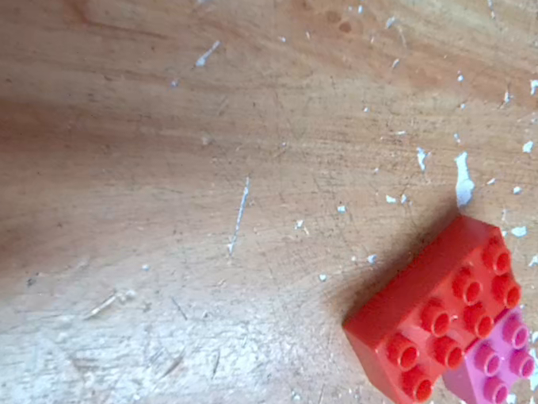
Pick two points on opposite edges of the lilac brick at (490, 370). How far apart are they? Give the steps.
Physical span ≈ 3.5 cm
Edge pixels: (462, 399), (529, 333)
Span in pixels = √((529 - 462)² + (399 - 333)²) = 94 px
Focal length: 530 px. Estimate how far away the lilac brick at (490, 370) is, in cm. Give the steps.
Distance = focal length × physical span / span in pixels = 530 × 3.5 / 94 = 19.7 cm
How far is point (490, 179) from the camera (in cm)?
20.9
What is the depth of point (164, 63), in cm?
13.5
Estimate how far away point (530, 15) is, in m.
0.20
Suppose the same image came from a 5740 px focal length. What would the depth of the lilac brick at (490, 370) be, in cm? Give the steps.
Distance = focal length × physical span / span in pixels = 5740 × 3.5 / 94 = 213.7 cm
